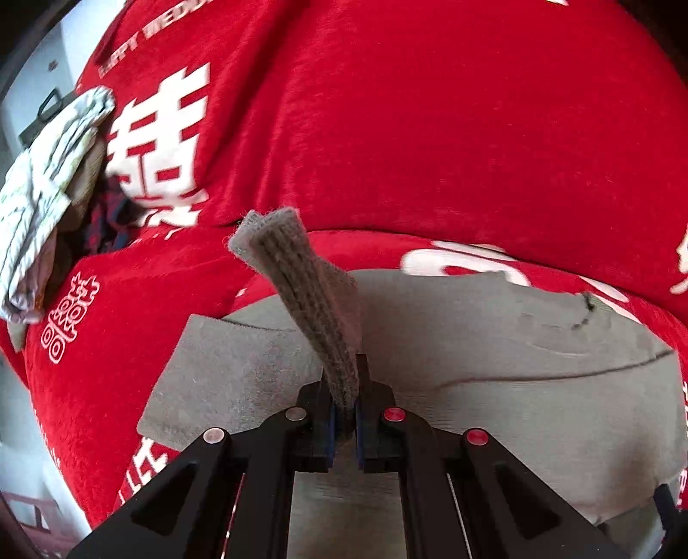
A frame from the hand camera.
> Find the depth of the red sofa cover at (430,129). Don't guess: give 'n/a' if it isn't shown.
18.7 cm.
